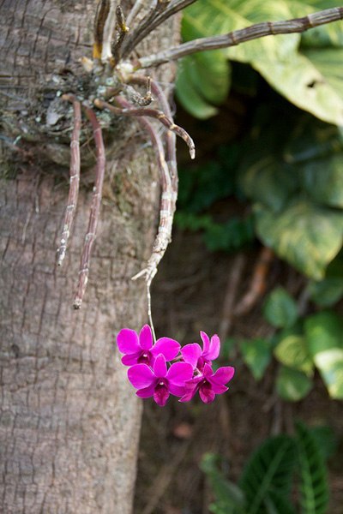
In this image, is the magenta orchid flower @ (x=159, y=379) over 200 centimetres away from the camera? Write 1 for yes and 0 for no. 0
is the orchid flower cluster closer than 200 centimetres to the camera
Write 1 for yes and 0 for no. 1
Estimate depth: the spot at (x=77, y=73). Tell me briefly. About 117.8 centimetres.
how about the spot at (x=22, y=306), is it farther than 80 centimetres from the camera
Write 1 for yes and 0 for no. 1
